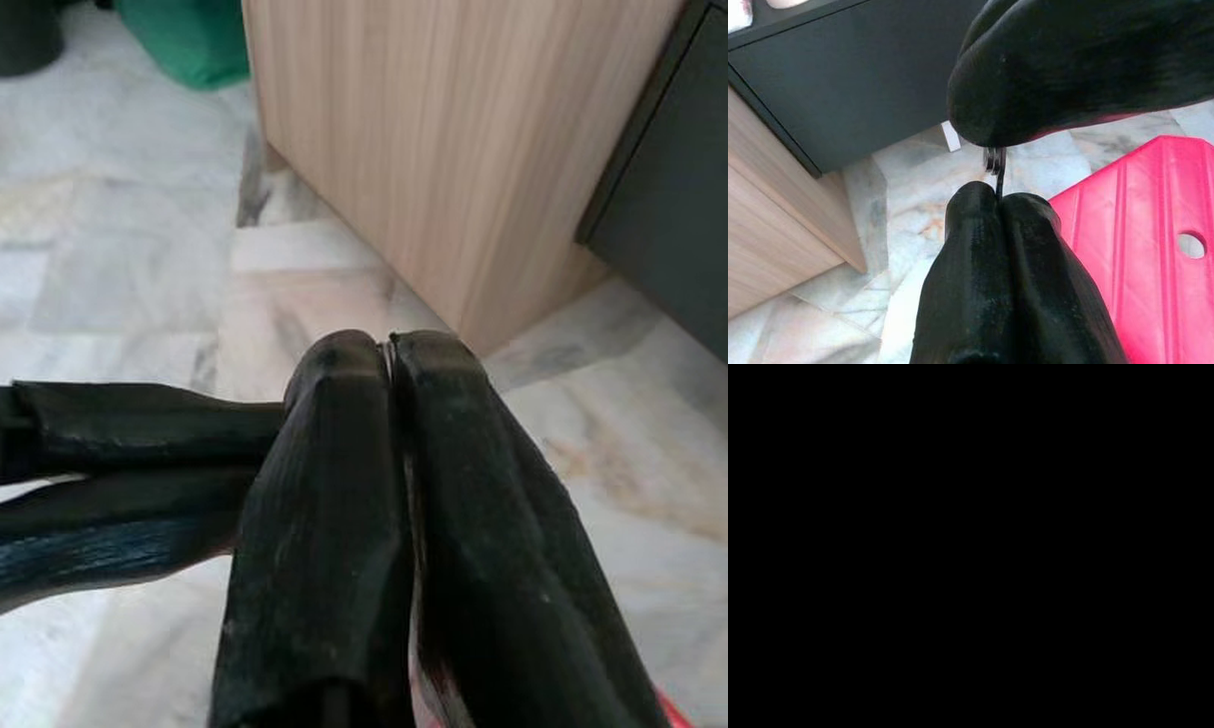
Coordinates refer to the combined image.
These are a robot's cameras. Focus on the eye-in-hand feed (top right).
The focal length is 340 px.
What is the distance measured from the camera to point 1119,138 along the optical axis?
1008 millimetres

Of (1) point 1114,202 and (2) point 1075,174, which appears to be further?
(2) point 1075,174

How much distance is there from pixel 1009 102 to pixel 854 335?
0.864m

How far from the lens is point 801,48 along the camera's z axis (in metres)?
0.581

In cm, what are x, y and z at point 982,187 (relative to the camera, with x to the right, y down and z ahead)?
(0.3, 0.2, 9.8)

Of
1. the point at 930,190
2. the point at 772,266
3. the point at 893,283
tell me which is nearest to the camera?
the point at 772,266

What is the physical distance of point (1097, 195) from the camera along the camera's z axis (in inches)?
16.00

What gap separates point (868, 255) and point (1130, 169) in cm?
71.2

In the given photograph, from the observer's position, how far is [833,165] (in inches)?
31.55

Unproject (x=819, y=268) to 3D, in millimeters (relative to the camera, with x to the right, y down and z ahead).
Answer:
(-353, 203, 787)

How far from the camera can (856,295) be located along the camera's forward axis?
84.8cm

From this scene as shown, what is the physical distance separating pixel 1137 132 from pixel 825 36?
0.870 meters

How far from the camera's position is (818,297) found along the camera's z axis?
2.819 feet

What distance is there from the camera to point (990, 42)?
0.209 ft

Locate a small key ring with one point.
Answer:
(993, 162)

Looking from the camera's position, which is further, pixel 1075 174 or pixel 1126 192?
pixel 1075 174

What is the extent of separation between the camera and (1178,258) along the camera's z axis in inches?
13.59

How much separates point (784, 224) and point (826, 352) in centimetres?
34.9
